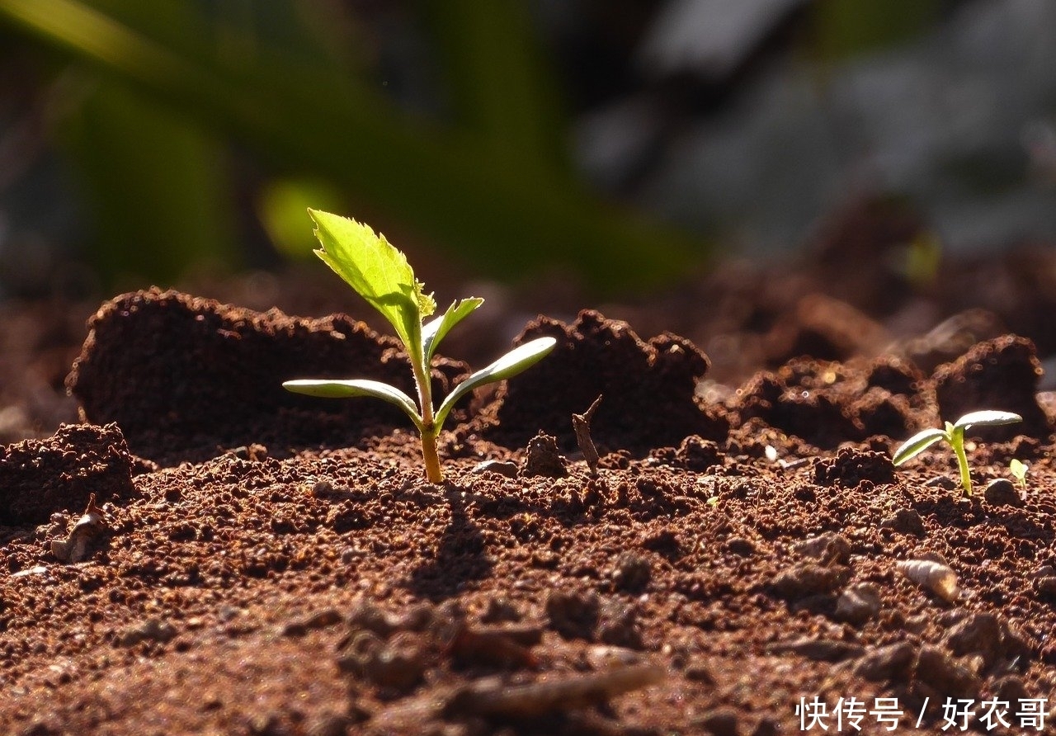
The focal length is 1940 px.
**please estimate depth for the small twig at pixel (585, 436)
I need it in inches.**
12.3 inches or so.

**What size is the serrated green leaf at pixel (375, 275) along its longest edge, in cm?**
Looks like 2.8 centimeters.

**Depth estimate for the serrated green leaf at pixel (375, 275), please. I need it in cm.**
Around 29.4 centimeters.

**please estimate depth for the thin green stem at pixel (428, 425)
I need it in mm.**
Roughly 299 millimeters from the viewpoint.

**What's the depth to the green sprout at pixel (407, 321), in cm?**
Estimated at 29.4 centimeters.

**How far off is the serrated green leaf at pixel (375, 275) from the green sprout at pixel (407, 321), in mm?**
roughly 9 millimeters

